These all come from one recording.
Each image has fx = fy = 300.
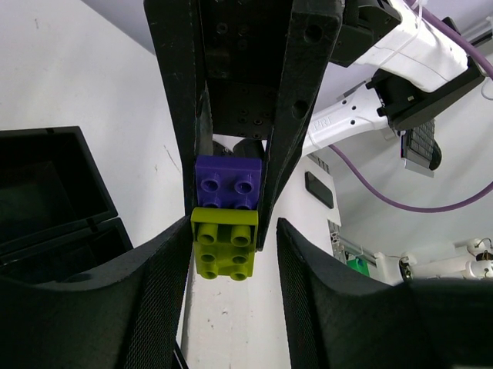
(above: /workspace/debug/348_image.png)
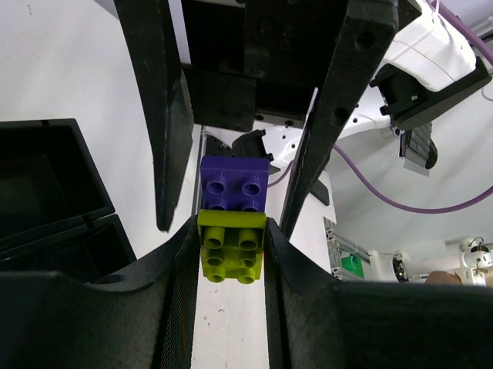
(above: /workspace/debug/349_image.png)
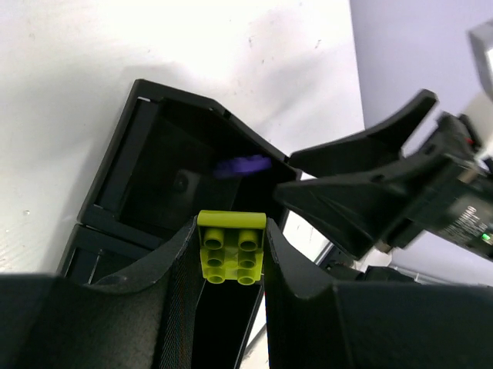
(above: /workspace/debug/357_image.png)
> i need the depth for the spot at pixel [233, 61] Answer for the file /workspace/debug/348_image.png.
approximately 6.0 inches
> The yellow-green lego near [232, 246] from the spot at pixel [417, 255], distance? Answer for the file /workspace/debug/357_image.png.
approximately 31.7 inches
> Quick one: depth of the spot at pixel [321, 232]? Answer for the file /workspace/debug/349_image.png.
approximately 36.0 inches
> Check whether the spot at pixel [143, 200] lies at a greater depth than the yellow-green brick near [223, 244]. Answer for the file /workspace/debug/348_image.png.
yes
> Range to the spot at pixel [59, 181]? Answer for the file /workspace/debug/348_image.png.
approximately 15.4 inches
